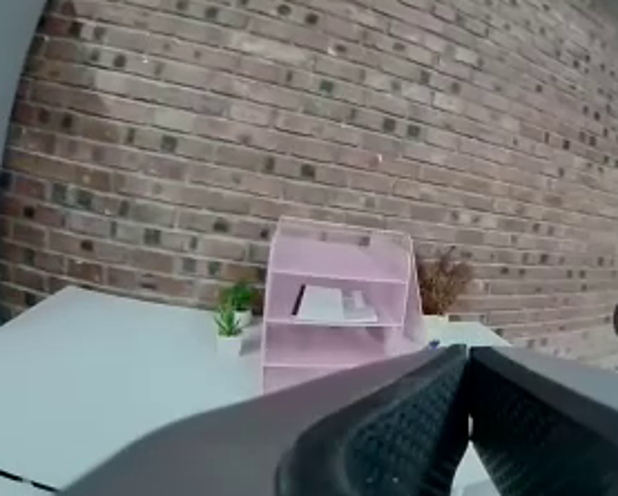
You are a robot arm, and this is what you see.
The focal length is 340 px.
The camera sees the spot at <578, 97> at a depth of 92.4 centimeters.
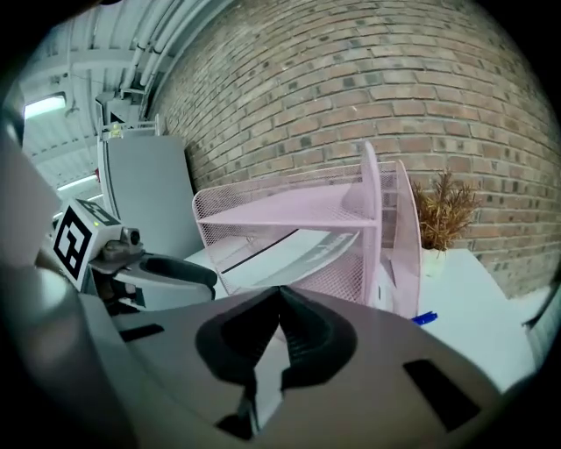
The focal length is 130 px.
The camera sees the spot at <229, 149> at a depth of 61.6 centimeters.
